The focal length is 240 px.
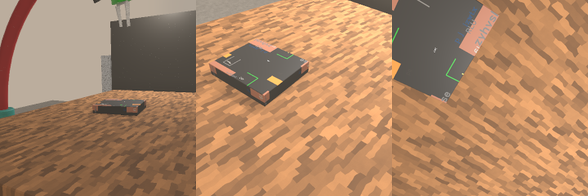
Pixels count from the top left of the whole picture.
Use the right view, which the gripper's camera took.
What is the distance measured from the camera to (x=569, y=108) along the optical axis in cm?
48.4

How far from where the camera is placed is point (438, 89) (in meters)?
0.370

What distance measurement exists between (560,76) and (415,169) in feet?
1.083

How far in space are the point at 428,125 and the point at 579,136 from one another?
31.4 centimetres

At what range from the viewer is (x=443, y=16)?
326 millimetres

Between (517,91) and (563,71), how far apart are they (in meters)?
0.089

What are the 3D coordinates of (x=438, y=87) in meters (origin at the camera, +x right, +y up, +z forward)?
(-0.081, 0.017, 0.368)

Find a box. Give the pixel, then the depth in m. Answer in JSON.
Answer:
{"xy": [428, 42], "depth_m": 0.336}

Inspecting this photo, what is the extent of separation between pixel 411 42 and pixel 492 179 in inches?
13.41

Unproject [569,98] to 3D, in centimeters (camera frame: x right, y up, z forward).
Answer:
(15.0, -0.2, 47.4)

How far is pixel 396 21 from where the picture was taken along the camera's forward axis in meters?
0.313

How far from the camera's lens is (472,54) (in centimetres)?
35.9

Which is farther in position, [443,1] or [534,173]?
[534,173]

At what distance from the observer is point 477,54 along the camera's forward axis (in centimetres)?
39.2

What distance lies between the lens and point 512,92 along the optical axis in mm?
438

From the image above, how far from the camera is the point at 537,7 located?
0.383 meters
